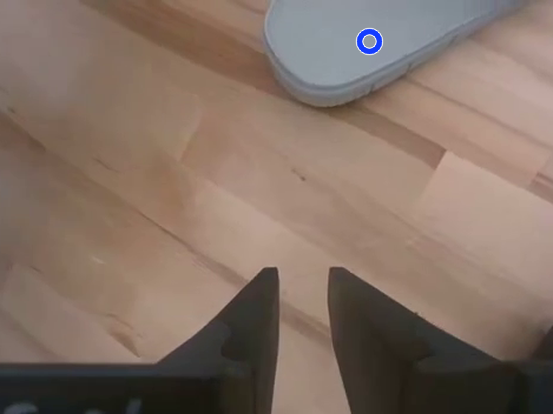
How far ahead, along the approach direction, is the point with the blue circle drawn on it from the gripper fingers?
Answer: roughly 13.7 cm
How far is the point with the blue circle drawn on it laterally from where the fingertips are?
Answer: 4.4 cm right
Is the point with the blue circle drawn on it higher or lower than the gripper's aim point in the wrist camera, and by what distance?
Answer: 7.1 cm up
